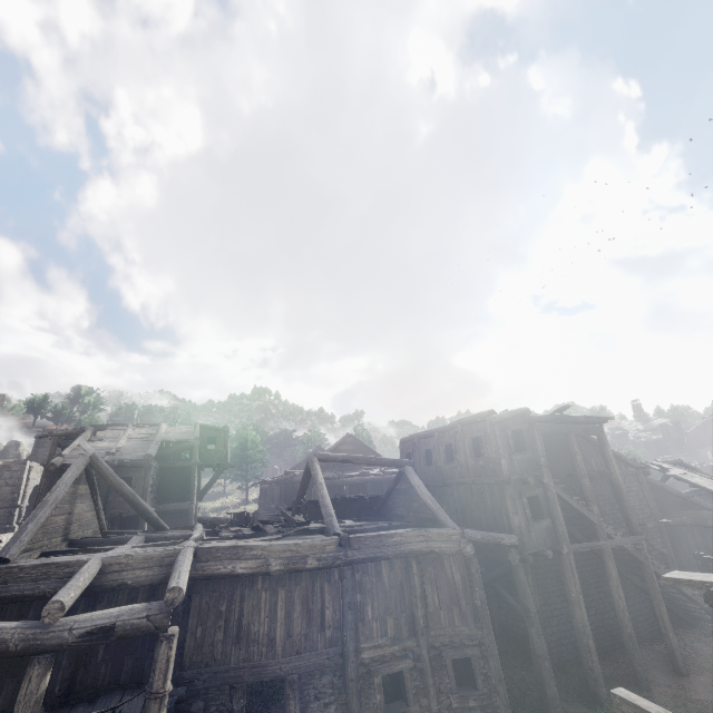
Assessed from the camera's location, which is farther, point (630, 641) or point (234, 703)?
point (630, 641)

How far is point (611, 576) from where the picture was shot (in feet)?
49.5

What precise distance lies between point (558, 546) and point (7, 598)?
1801 cm

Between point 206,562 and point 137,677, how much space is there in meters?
2.80

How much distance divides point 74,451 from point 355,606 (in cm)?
2048

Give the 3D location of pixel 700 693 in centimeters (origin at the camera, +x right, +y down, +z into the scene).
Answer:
(1298, 1273, 1347)

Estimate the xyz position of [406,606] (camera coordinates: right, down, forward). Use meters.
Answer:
(1.62, 8.17, 11.64)

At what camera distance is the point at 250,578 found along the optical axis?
10602 mm

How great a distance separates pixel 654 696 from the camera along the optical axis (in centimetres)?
1331

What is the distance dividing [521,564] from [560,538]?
2675 millimetres

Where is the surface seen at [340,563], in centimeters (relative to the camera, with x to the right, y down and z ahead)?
(-52, 664, 1145)

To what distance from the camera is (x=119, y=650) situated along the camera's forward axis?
908 centimetres

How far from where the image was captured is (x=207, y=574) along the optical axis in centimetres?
1018

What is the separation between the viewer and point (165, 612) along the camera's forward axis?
793 centimetres

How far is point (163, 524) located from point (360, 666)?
404 inches

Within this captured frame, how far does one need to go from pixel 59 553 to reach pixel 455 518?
15796 mm

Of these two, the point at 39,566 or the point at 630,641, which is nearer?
the point at 39,566

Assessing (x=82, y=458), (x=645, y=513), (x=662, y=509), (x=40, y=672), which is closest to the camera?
(x=40, y=672)

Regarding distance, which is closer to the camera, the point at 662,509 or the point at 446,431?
the point at 446,431

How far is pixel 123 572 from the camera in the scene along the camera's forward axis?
31.8ft

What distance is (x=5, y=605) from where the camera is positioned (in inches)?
346

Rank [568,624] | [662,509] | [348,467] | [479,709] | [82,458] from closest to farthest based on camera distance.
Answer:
[479,709] < [82,458] < [568,624] < [662,509] < [348,467]

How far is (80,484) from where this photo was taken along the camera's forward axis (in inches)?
558
